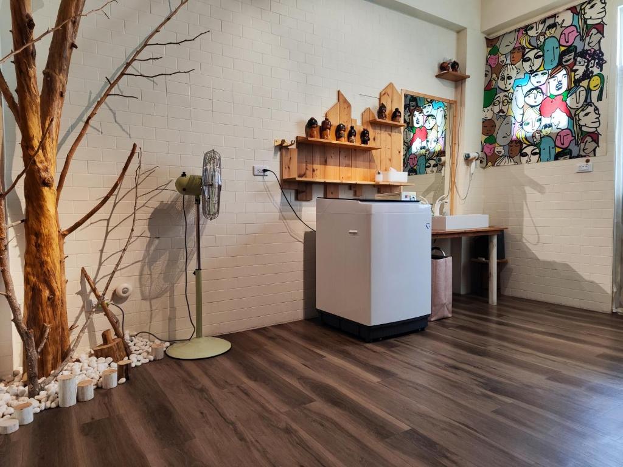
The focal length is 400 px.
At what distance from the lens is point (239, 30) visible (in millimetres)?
3156

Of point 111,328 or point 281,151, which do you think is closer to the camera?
point 111,328

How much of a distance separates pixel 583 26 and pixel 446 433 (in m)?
4.06

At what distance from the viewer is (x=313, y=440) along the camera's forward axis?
1.69 meters

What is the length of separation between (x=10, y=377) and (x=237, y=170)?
1.95m

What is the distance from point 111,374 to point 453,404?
180 centimetres

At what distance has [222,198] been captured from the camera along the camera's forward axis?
10.3 feet

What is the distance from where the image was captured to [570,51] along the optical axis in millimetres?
3947

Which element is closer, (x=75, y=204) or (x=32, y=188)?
(x=32, y=188)

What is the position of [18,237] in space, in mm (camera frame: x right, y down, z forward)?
(-1733, 23, 2395)

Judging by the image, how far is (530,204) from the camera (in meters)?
4.34

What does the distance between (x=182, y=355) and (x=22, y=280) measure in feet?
3.45

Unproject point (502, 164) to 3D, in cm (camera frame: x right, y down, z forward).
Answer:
(216, -78, 457)

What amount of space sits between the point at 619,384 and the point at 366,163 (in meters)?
2.55

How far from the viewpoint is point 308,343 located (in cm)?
295

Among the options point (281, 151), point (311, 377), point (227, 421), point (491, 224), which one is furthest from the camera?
point (491, 224)

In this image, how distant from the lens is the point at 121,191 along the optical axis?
108 inches

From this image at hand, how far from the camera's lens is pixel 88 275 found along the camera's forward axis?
2592 millimetres

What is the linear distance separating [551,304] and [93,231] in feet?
13.7

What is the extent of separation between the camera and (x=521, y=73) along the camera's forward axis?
4344 millimetres

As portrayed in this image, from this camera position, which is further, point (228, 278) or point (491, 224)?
point (491, 224)

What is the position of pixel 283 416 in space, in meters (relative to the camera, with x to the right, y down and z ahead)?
(-0.13, 0.85, 1.89)

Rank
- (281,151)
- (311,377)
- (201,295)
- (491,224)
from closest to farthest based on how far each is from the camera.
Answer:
(311,377)
(201,295)
(281,151)
(491,224)
